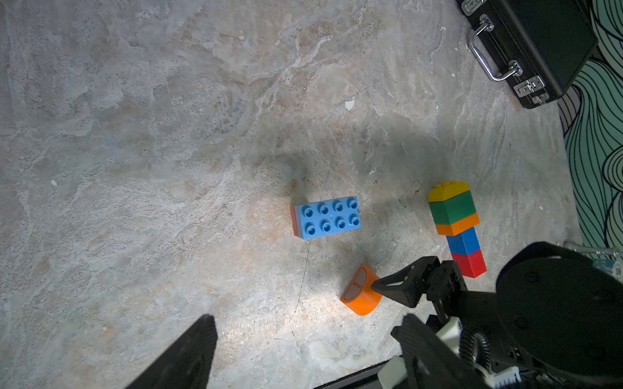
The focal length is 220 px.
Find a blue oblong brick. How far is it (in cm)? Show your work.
Location: (325, 218)
Endpoints: (296, 223), (359, 211)
Size in the image = sqrt((359 - 296)**2 + (223 - 211)**2) = 64 px
True size ~ 6.6 cm
Distance from the camera = focal length * true size / size in the image = 220 * 6.6 / 64 = 22.7 cm
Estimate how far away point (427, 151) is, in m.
0.405
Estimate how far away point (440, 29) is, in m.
0.437
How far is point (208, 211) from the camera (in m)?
0.296
